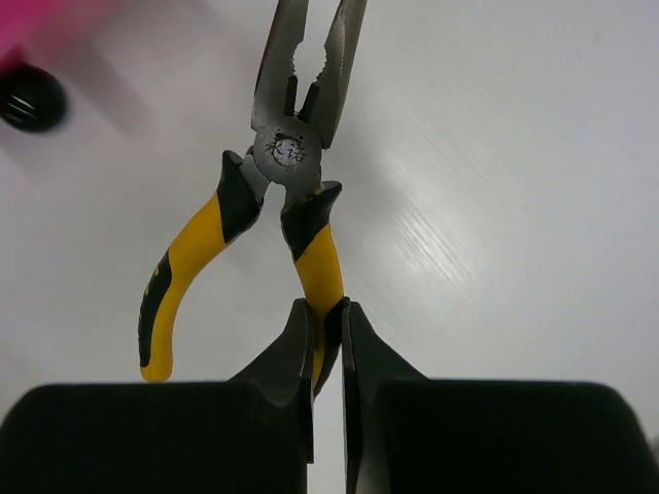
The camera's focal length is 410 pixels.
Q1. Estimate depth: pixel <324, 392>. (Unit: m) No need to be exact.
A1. Around 0.32 meters.

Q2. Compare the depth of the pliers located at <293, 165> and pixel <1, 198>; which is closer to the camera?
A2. The pliers located at <293, 165>.

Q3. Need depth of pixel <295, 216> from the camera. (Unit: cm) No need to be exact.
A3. Around 13 centimeters.

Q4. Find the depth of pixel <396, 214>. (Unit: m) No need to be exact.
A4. Around 0.29 meters.

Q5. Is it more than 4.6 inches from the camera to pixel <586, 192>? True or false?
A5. True.

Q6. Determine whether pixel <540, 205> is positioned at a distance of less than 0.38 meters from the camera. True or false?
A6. True.

